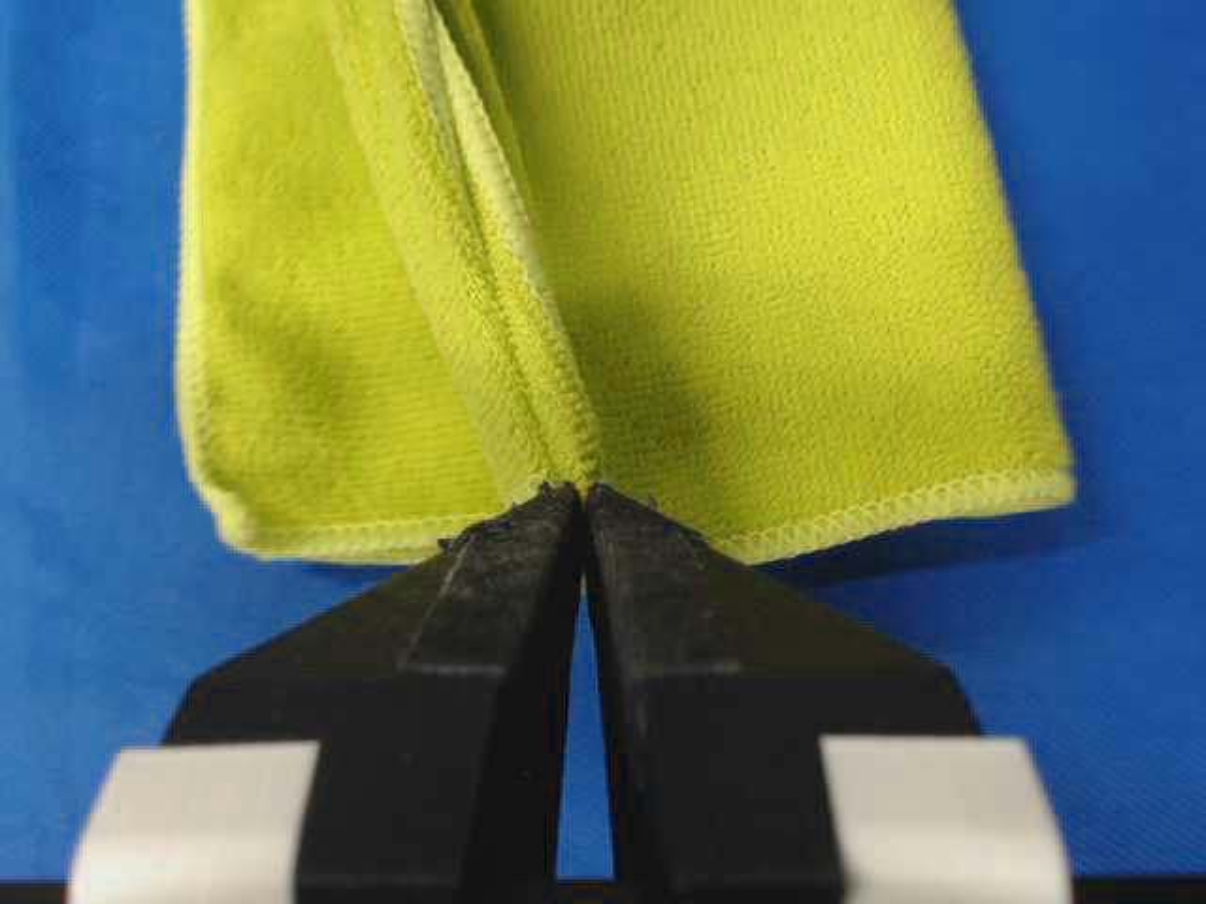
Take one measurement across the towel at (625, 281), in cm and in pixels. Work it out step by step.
True size ≈ 15.6 cm
Edge pixels: (181, 281), (1026, 281)
Apparent size = 1026 - 181 = 845 px
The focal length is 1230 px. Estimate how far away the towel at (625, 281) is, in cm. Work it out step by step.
Depth = focal length × true size / apparent size = 1230 × 15.6 / 845 = 22.7 cm
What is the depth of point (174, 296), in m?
0.239
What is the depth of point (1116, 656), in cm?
21.5
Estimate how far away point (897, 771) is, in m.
0.078
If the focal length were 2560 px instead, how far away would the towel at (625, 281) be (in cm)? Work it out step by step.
Depth = focal length × true size / apparent size = 2560 × 15.6 / 845 = 47.3 cm
